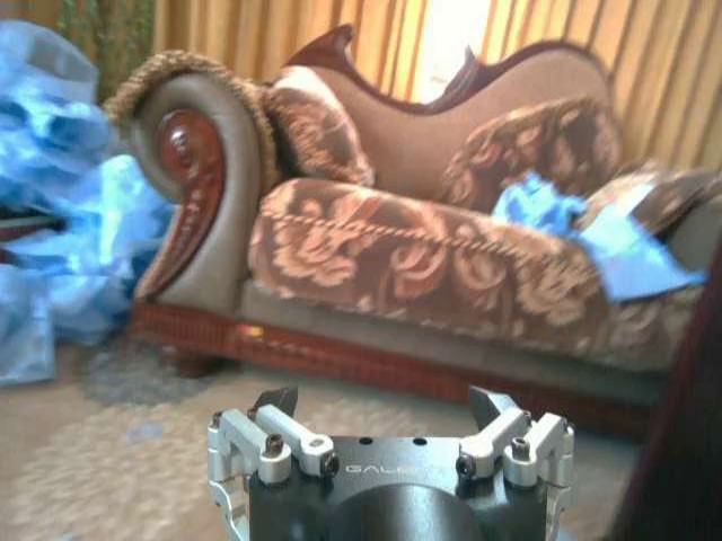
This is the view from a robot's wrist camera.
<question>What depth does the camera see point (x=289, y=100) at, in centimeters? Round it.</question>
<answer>I'd say 96 cm.</answer>
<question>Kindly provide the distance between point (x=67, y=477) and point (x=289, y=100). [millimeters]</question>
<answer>Looks like 777 mm.</answer>
